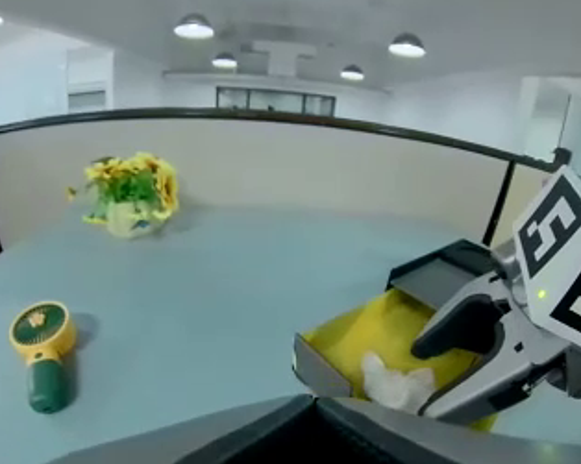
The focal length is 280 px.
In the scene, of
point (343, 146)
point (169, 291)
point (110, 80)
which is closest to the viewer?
point (169, 291)

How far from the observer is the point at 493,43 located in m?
3.280

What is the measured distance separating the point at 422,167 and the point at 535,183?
530 millimetres

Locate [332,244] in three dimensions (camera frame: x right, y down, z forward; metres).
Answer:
(0.092, 0.028, 0.610)

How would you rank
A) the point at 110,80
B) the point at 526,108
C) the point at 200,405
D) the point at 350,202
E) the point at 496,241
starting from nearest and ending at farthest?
the point at 200,405 → the point at 350,202 → the point at 496,241 → the point at 526,108 → the point at 110,80

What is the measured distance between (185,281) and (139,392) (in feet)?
0.691

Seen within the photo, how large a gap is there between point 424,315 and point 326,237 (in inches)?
12.45

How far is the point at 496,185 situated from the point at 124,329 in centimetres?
113.4

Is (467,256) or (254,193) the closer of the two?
(467,256)

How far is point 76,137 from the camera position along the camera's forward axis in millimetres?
680

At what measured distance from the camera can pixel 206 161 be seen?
75.7 centimetres

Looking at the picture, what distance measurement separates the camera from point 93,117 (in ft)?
2.202

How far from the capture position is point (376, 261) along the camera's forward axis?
553 mm

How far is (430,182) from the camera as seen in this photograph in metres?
0.837

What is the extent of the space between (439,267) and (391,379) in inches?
9.89

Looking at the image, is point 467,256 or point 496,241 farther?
point 496,241

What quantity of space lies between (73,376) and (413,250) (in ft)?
2.180

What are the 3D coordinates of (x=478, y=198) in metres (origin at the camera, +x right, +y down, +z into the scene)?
(0.663, -0.131, 0.874)

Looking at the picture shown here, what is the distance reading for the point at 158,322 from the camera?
0.343 meters

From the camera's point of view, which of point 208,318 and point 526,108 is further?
point 526,108

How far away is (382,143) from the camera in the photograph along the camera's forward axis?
2.553 ft

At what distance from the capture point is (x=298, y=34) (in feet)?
16.424

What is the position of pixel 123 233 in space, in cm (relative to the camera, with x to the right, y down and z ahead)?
(-35.6, -0.1, 55.2)
